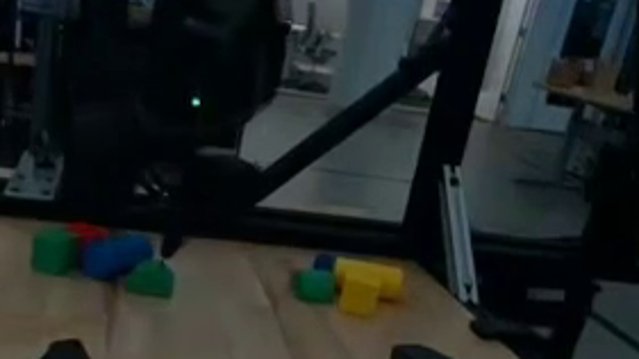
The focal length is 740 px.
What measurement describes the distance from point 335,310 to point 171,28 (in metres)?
0.272

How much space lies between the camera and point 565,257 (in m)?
0.900

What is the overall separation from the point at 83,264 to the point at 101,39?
8.05 inches

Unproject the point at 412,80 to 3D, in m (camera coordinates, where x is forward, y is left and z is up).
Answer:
(0.806, -0.092, 0.101)

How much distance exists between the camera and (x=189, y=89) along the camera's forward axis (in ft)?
1.767

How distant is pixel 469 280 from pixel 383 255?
0.380 feet

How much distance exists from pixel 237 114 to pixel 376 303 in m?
0.232

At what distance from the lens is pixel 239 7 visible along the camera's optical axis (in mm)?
524

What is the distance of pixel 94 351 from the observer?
47.7 centimetres

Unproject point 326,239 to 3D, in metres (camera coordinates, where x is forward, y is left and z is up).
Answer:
(0.822, -0.005, -0.067)

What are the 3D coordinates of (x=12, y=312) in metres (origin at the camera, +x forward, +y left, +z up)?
(0.503, 0.223, -0.096)

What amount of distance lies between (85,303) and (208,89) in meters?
0.189

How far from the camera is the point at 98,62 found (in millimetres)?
652

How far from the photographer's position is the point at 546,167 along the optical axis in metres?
3.964

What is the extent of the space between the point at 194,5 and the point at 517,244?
53.4 cm

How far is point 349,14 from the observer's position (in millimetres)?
4098

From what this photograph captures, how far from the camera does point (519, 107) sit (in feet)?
14.322

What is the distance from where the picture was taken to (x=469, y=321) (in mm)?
680
